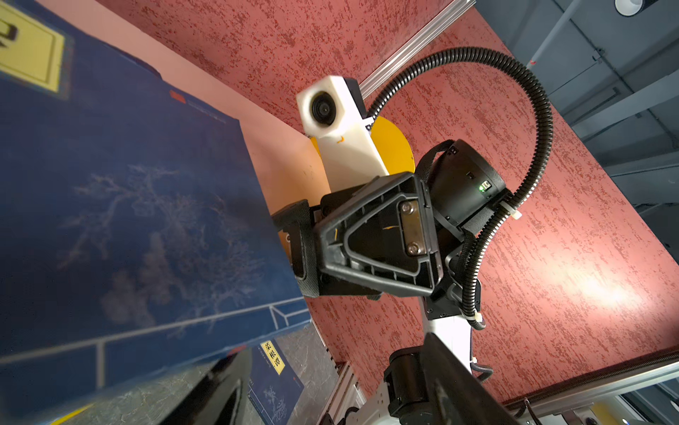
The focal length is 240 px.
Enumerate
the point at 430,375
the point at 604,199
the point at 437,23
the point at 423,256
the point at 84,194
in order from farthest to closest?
the point at 437,23 → the point at 604,199 → the point at 423,256 → the point at 430,375 → the point at 84,194

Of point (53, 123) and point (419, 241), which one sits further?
point (419, 241)

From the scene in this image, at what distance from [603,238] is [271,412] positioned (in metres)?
0.930

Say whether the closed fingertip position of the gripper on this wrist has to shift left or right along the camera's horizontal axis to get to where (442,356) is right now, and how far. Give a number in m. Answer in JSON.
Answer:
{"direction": "right", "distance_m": 0.036}

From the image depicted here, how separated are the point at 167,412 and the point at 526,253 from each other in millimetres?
900

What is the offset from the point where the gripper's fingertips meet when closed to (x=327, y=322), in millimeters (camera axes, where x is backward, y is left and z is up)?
(-810, 36, -340)

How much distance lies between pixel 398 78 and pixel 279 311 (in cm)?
17.5

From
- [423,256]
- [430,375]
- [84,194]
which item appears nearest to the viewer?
[84,194]

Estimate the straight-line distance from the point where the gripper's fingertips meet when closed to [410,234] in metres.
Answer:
0.067

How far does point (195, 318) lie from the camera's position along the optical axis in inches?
2.79

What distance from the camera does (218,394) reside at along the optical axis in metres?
0.069

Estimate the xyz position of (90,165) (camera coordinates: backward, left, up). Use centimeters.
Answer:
(-7.2, 7.4, 1.3)

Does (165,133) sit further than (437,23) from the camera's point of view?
No

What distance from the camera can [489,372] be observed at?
0.432m

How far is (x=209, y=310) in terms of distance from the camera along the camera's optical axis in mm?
75

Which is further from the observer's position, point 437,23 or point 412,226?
point 437,23

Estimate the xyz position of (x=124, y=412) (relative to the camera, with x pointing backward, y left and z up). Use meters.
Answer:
(-0.361, 0.321, -0.284)

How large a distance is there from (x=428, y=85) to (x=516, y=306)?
2.240ft

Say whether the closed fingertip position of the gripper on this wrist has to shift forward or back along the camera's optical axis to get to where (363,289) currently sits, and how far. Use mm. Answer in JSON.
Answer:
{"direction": "forward", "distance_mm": 60}

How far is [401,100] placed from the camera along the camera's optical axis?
79.5 centimetres

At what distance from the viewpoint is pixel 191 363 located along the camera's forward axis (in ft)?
0.218

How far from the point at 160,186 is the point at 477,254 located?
23.6 cm

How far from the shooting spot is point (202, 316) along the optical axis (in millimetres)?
73

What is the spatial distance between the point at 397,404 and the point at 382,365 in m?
0.491

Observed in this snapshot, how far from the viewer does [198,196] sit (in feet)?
0.313

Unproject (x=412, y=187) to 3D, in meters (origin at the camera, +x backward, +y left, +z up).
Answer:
(-0.132, -0.042, 0.012)

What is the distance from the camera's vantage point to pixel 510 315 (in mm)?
704
